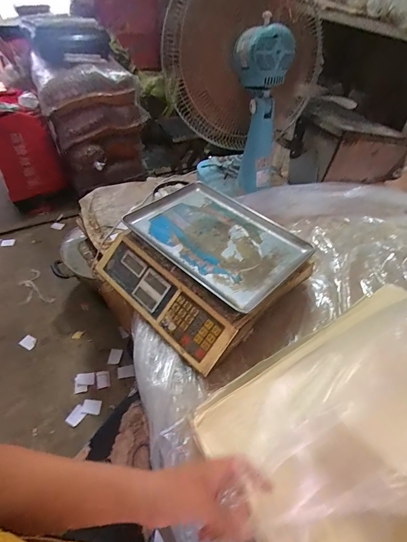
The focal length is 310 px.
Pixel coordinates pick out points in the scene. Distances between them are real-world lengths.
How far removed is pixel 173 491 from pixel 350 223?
2.468 ft

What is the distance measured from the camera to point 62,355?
106.8 centimetres

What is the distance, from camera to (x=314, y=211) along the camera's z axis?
85.5cm

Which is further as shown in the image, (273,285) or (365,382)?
(273,285)

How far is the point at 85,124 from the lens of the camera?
1.567m

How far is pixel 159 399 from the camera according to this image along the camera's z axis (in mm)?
499

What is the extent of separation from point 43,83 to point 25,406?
51.74 inches

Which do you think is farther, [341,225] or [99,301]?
[99,301]

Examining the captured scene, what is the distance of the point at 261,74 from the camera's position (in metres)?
0.679

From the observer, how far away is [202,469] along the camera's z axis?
32.0cm

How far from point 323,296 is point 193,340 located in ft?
1.032

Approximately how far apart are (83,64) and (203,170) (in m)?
1.026

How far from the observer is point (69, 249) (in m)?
1.085

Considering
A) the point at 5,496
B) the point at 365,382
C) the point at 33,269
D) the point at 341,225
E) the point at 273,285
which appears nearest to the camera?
the point at 5,496

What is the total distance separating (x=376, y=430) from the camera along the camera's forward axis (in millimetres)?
342

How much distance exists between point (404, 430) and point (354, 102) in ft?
4.101

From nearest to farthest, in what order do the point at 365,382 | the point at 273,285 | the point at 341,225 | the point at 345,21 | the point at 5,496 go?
the point at 5,496 < the point at 365,382 < the point at 273,285 < the point at 341,225 < the point at 345,21

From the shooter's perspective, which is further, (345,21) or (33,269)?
(33,269)

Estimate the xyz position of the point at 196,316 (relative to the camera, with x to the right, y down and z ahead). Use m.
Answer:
(-0.012, 0.079, 0.539)

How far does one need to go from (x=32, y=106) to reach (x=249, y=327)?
1524mm

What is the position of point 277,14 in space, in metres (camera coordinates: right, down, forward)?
(0.224, -0.780, 0.941)

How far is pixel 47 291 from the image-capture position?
1269 mm

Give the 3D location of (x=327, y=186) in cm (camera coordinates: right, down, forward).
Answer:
(33.1, -22.6, 82.5)
